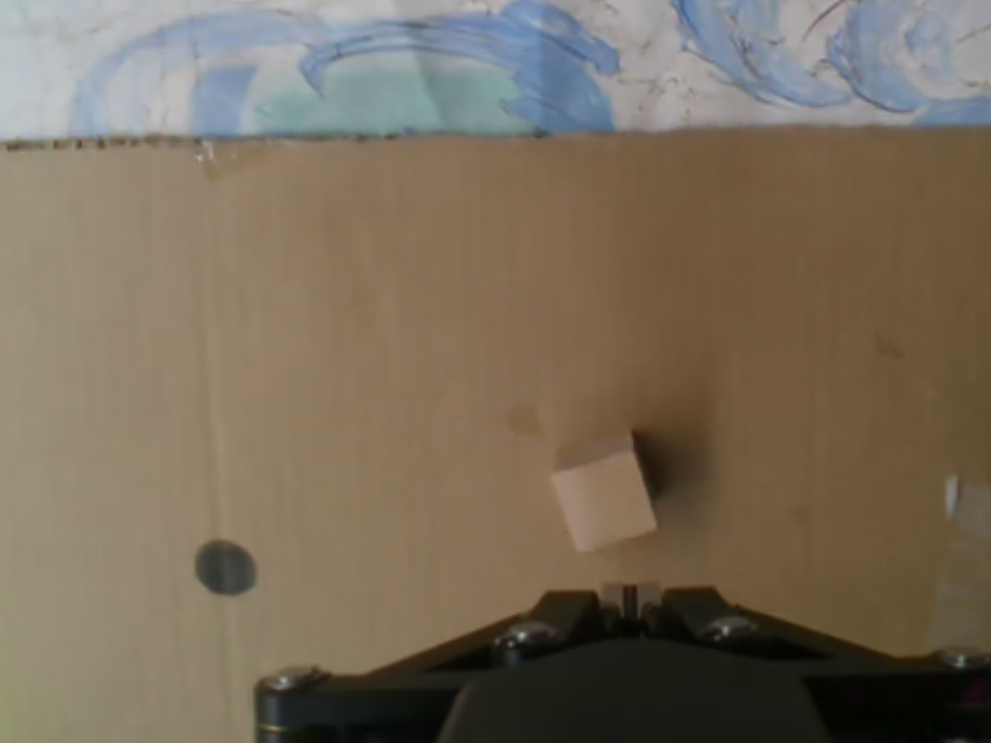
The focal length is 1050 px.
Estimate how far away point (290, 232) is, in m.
0.38
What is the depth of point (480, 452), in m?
0.39
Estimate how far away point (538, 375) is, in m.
0.39
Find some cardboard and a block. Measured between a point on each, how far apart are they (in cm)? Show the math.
Cardboard: at (272, 346), depth ≈ 38.1 cm
Block: at (599, 473), depth ≈ 36.5 cm
Difference in the image plane ≈ 12.6 cm
Depth difference = 38.1 - 36.5 = 1.6 cm
Distance = √(difference in the image plane² + depth difference²) = √(12.6² + 1.6²) = 12.7 cm
